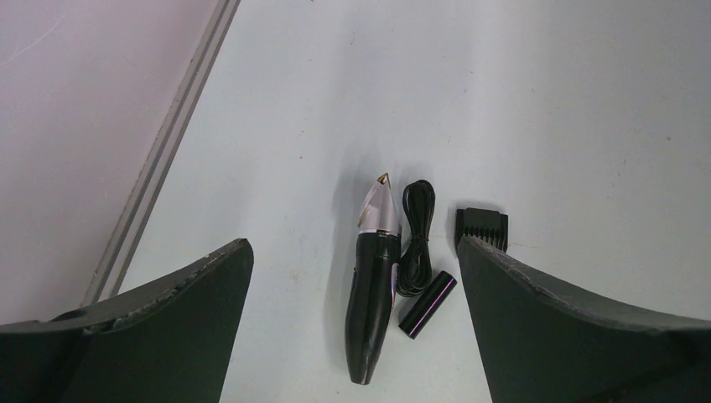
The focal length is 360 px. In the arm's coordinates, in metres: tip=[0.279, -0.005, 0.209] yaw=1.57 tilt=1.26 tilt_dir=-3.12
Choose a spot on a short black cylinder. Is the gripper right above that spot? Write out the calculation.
Short black cylinder: pixel (435, 293)
Going straight down, the gripper lands at: (369, 298)
Error right in the image ≈ 0.058 m
Error up in the image ≈ 0.006 m
Image right, in the arm's axes = (cos(yaw), sin(yaw)) = (cos(1.57), sin(1.57)) = (0.001, 1.000)
Image up, in the arm's axes = (-sin(yaw), cos(yaw)) = (-1.000, 0.001)
Move = error right × image right + error up × image up = 0.058 × (0.001, 1.000) + 0.006 × (-1.000, 0.001) = (-0.006, 0.058) m
New position = tip + move = (0.279, -0.005) + (-0.006, 0.058) = (0.273, 0.053) m
Distance to move = √((-0.006)² + 0.058²) = 0.058 m
Lined up (within 0.02 m)? 0.058 ≥ 0.02, so no
